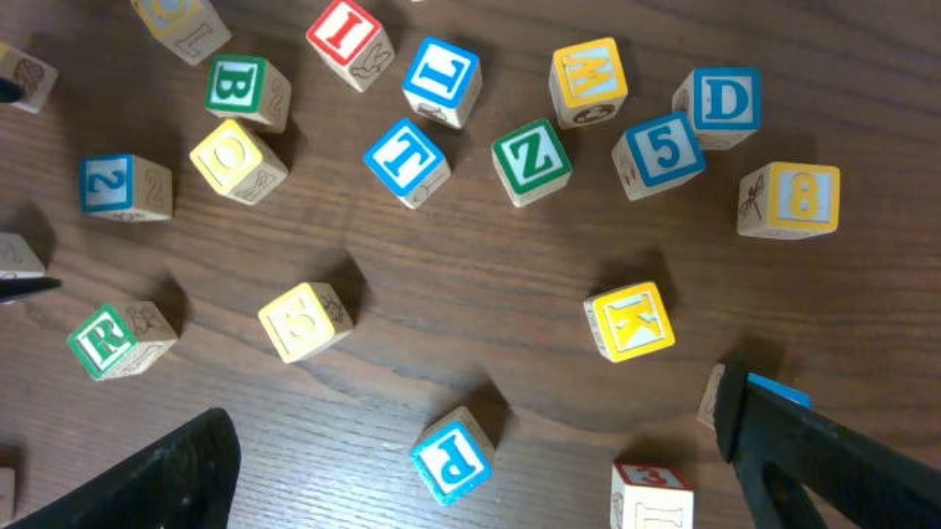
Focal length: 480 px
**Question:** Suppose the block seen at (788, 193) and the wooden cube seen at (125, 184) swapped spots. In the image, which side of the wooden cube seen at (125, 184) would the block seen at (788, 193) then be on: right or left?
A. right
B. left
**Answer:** B

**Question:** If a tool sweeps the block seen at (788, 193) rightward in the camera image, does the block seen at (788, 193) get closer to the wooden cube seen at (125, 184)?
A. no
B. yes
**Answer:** A

